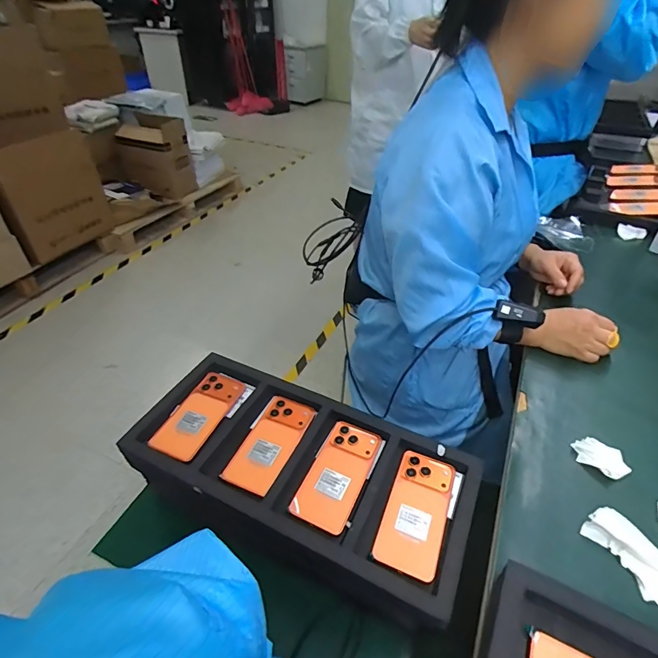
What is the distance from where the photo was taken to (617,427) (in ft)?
1.890

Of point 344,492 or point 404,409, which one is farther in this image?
point 404,409

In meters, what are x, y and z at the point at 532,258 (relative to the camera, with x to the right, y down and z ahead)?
(0.408, -0.142, 0.826)

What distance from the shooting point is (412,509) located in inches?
21.25

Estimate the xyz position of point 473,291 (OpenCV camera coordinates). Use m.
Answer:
(0.225, -0.058, 0.643)

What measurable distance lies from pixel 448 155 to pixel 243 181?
239.6 cm

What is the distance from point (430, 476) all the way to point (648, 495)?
25.3cm

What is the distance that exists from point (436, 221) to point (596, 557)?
44.0cm

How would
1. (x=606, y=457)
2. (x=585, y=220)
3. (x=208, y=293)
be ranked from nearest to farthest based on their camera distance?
(x=606, y=457) < (x=585, y=220) < (x=208, y=293)

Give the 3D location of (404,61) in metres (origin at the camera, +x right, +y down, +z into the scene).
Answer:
(0.247, -0.871, 1.343)

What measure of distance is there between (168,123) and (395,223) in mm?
2013

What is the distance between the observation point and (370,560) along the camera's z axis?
0.495 metres

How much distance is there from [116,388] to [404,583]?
60.75 inches

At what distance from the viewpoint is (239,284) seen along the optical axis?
2271mm

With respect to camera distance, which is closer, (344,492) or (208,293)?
(344,492)

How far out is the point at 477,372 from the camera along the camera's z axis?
82.5 centimetres

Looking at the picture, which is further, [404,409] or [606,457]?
[404,409]

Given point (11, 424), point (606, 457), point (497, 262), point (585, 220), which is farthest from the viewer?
point (11, 424)

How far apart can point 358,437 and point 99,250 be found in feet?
6.465

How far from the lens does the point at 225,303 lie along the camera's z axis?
2.211 m

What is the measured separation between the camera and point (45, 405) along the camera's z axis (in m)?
1.491

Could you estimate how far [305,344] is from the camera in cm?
186.2

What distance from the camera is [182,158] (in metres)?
2.266
